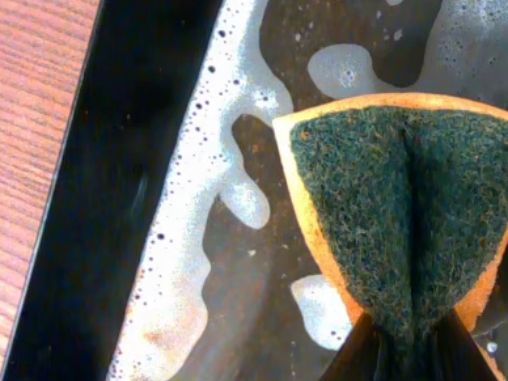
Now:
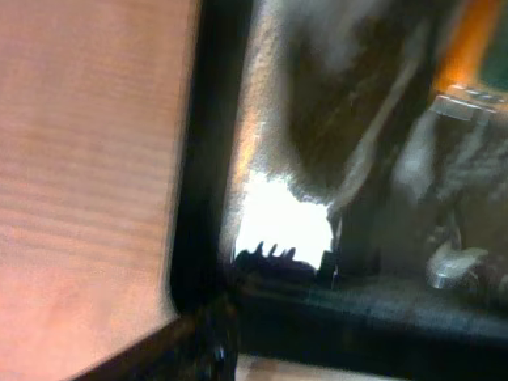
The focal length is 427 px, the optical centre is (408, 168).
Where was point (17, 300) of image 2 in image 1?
out of view
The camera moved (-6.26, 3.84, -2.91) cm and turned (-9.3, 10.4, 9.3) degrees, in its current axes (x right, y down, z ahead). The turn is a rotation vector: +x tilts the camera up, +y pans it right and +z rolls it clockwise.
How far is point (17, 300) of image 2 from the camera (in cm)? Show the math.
In image 1: out of view, so can't triangulate
Depth ~ 17.9 cm
